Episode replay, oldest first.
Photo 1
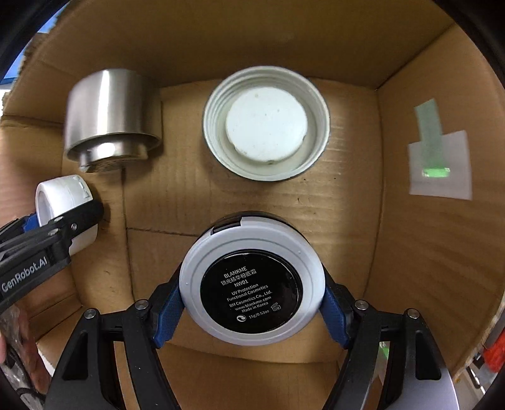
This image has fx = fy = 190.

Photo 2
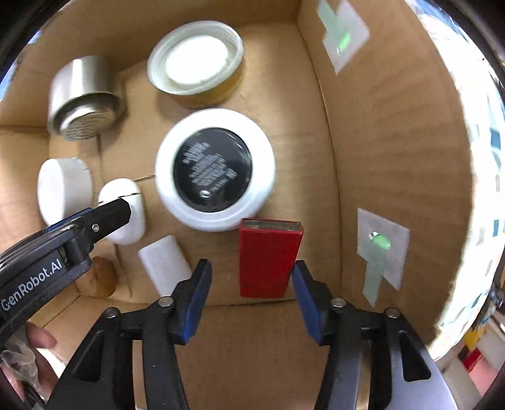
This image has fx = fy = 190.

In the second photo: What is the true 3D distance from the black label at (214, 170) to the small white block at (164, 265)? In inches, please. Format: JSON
{"result_in": 3.0}
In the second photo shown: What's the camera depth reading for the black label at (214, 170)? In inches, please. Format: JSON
{"result_in": 3.9}
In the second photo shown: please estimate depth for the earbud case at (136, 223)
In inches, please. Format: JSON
{"result_in": 5.0}
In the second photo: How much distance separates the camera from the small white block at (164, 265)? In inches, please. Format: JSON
{"result_in": 4.9}
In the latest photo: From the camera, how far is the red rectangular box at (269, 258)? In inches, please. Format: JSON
{"result_in": 4.0}
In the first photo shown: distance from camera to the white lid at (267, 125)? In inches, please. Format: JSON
{"result_in": 3.3}
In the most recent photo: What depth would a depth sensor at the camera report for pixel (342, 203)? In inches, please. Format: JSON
{"result_in": 5.0}
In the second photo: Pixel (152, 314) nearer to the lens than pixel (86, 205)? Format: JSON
{"result": true}
